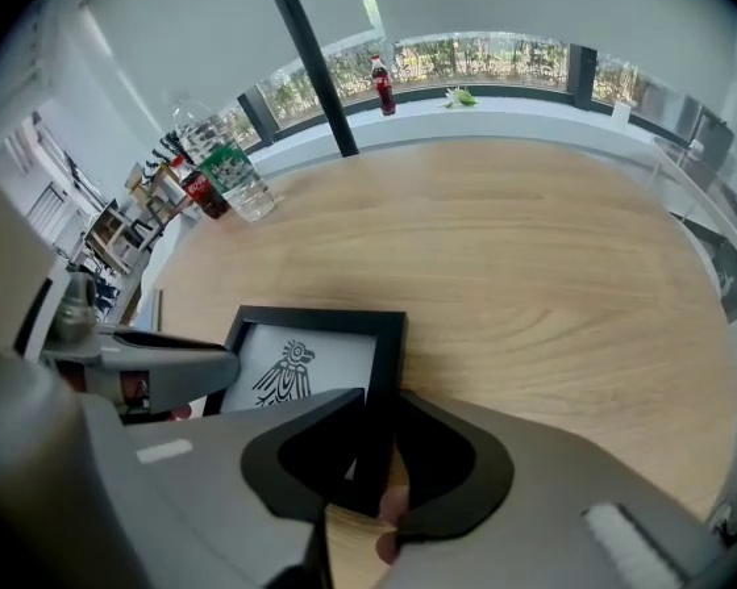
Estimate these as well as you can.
I need to know which is nearer the camera, the spot at pixel (494, 350) or the spot at pixel (333, 158).
The spot at pixel (494, 350)
Between the spot at pixel (333, 158) and the spot at pixel (424, 111), what's the distance (centimetres)?
45.8 centimetres
What's the depth to the spot at pixel (537, 275) (centimetres)?
11.3 centimetres
